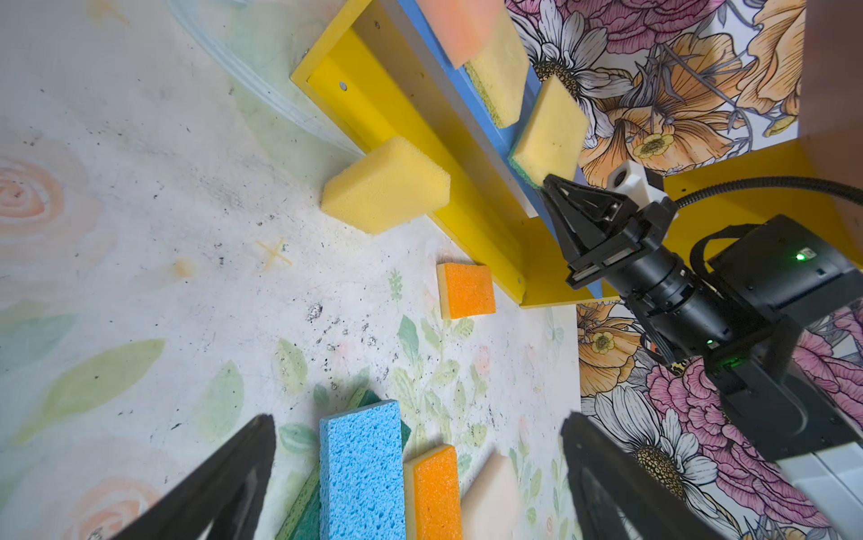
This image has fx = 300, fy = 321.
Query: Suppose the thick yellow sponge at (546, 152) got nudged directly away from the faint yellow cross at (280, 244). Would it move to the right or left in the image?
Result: right
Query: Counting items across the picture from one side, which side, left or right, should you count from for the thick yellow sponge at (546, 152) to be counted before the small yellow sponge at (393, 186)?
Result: right
